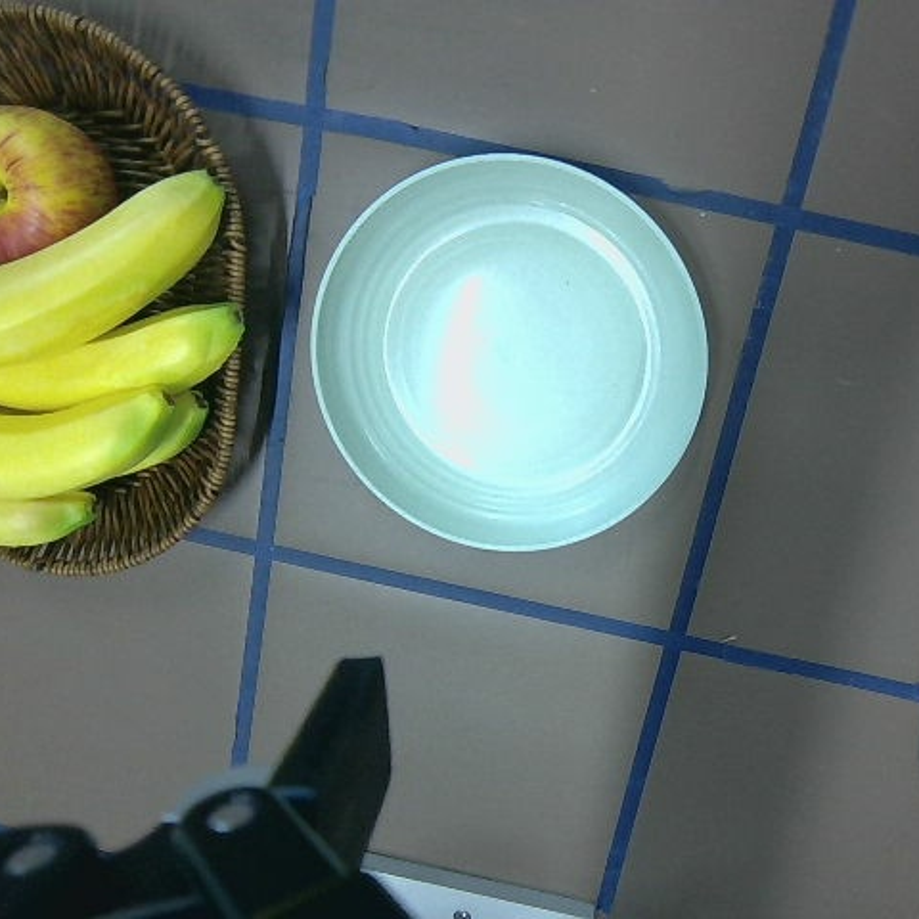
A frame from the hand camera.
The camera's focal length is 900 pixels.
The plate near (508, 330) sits twelve inches from the gripper's fingertips.
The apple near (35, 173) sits fifteen inches from the gripper's fingertips.
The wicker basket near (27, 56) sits seventeen inches from the gripper's fingertips.
